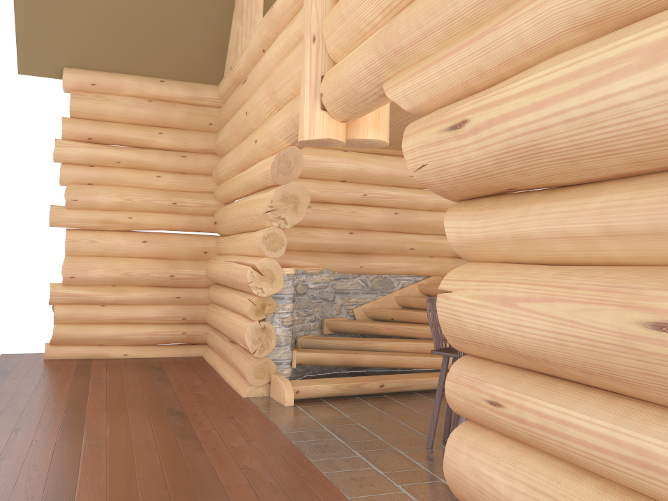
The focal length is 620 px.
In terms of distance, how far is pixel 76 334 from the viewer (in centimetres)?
933

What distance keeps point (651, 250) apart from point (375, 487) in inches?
119

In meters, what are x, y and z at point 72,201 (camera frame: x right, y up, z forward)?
(-3.92, 0.74, 9.30)

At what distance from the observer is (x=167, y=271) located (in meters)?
9.74

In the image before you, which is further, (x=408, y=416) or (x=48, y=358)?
(x=48, y=358)

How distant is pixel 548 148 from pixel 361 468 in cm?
328

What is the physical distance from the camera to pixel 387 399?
7.26 m

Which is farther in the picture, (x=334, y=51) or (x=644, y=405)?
(x=334, y=51)

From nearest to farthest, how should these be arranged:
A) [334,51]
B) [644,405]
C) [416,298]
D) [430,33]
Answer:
[644,405]
[430,33]
[334,51]
[416,298]

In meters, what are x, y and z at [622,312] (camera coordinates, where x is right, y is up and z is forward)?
(0.92, -0.20, 1.96)

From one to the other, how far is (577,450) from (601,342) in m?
0.42

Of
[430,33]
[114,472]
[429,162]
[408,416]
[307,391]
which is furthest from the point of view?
[307,391]

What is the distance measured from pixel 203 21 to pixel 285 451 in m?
6.83

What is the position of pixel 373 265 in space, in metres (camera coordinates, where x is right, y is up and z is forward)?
(0.58, -0.22, 9.00)

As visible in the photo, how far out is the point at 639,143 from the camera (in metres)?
1.98

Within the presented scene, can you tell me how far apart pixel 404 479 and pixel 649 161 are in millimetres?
3285

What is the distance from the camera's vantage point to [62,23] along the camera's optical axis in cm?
893

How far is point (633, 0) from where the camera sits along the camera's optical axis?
82.4 inches

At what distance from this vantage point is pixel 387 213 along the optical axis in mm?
9083

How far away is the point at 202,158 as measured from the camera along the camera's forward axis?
32.5ft

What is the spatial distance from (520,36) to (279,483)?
337 cm

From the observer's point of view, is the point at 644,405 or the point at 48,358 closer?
the point at 644,405

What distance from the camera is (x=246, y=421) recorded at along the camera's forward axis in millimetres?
6108
